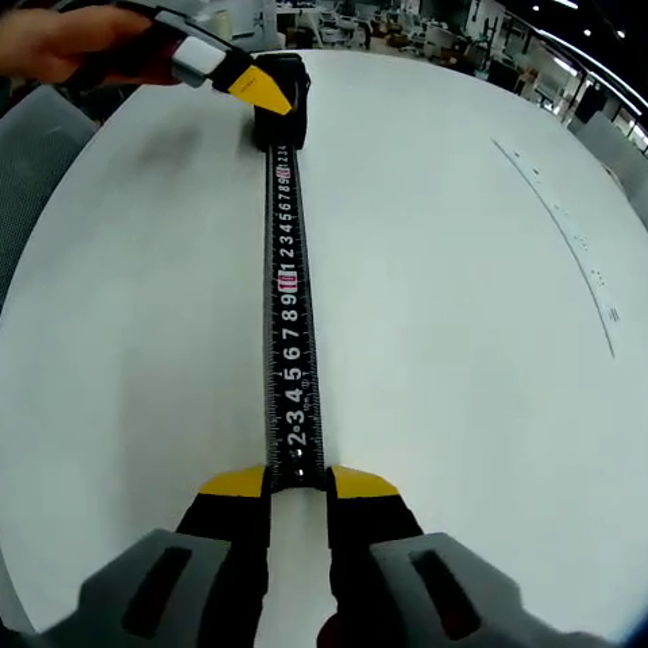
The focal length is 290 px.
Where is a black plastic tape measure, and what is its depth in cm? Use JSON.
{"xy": [294, 446], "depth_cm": 11.3}
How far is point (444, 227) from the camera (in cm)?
18.3
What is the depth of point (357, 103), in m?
0.265
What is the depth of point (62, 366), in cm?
14.4
